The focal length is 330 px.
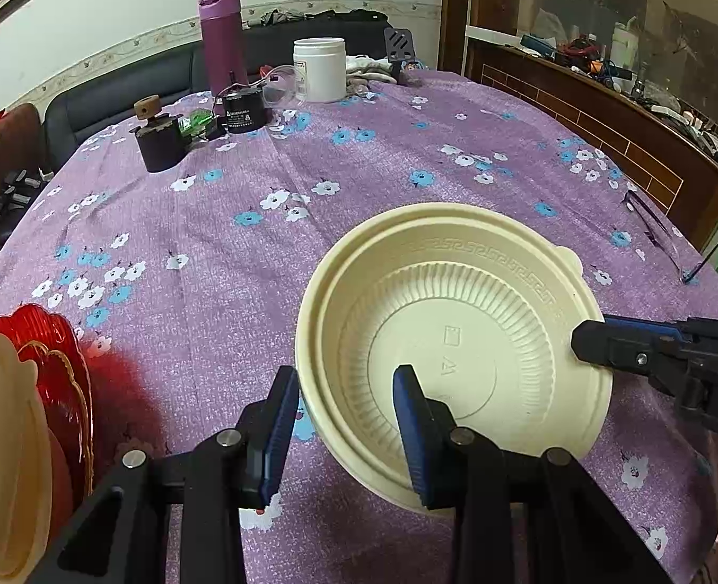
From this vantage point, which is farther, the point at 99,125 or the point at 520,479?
the point at 99,125

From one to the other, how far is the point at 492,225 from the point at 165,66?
1556 millimetres

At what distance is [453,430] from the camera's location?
8.1cm

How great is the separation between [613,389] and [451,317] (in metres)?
0.13

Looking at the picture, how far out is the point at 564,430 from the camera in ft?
0.38

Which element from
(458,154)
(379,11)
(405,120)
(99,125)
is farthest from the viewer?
(379,11)

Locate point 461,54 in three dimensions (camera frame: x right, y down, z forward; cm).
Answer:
(55.5, -124.3, 132.3)

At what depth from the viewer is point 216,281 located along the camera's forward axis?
0.21 meters

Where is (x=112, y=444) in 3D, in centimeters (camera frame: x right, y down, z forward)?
(-13.8, 8.7, 12.9)

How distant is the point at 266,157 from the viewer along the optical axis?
325 mm

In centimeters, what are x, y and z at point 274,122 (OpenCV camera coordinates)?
(-11.6, -23.6, 40.1)

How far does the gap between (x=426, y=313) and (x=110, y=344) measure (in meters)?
0.21

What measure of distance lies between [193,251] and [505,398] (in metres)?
0.24

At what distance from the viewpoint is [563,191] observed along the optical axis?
30.2cm

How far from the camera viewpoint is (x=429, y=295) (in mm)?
181

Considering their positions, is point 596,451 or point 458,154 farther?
point 458,154

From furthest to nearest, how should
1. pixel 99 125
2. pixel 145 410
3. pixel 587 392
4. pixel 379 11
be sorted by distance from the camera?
pixel 379 11
pixel 99 125
pixel 145 410
pixel 587 392

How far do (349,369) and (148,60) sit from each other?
1656 mm

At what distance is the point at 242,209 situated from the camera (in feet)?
0.88

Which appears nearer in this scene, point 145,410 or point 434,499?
point 434,499

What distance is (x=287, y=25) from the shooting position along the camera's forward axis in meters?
1.11

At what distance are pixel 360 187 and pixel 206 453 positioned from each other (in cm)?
26.4

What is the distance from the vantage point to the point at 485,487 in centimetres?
5.9
